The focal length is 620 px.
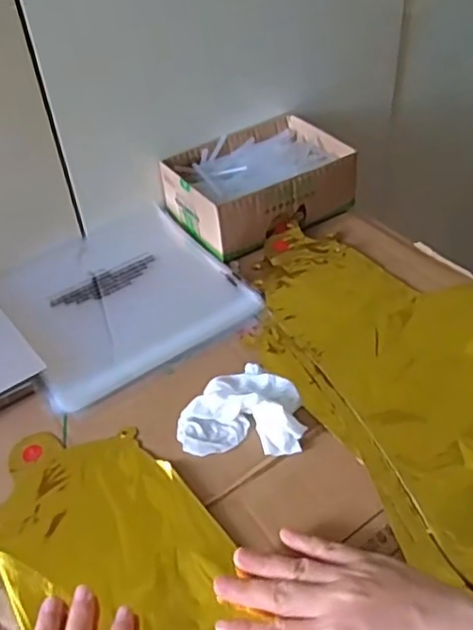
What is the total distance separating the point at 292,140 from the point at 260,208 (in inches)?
5.72

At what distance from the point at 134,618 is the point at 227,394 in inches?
6.72

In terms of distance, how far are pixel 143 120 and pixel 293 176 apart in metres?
0.242

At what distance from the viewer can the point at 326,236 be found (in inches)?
26.20

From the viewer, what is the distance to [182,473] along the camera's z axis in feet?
1.521

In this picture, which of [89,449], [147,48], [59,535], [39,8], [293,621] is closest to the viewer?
[293,621]

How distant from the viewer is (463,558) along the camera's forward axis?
16.27 inches

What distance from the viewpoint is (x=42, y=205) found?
704 millimetres

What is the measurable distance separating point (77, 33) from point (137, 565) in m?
0.570

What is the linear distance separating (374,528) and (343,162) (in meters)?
0.387

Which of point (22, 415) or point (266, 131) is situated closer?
point (22, 415)

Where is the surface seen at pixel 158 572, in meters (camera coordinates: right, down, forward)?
(-0.051, 0.168, 0.415)

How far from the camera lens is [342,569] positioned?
38.5cm

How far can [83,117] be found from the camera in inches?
29.05

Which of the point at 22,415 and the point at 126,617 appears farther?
the point at 22,415

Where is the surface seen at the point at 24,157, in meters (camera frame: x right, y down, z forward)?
(-0.240, -0.178, 0.691)

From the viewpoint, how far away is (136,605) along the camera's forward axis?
1.317ft

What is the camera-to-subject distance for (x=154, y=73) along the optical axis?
744mm

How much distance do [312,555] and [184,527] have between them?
90 mm

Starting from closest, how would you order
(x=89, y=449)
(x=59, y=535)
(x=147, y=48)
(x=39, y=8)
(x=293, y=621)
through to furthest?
(x=293, y=621)
(x=59, y=535)
(x=89, y=449)
(x=39, y=8)
(x=147, y=48)

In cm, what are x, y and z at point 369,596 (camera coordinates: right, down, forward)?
(7.6, 16.1, 36.2)

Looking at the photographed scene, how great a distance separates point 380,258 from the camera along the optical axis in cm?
64.0
